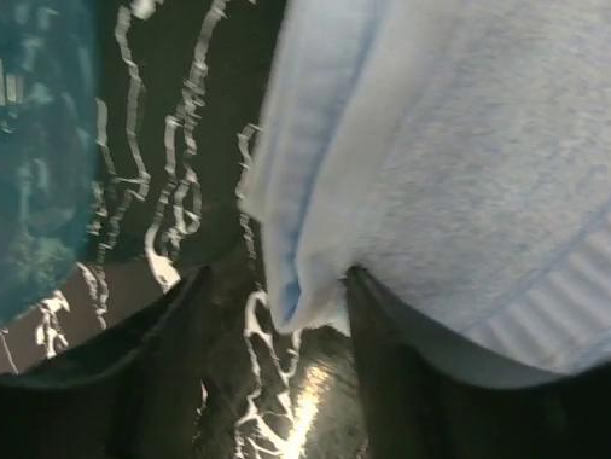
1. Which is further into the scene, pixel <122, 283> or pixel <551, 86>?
pixel <122, 283>
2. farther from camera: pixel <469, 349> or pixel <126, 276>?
pixel <126, 276>
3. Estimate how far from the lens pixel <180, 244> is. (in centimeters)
19.3 cm
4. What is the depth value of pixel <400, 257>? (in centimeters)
14.0 cm
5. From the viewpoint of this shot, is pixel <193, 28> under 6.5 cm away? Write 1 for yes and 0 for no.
0
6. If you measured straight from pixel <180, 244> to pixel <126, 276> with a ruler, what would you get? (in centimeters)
4.2 cm
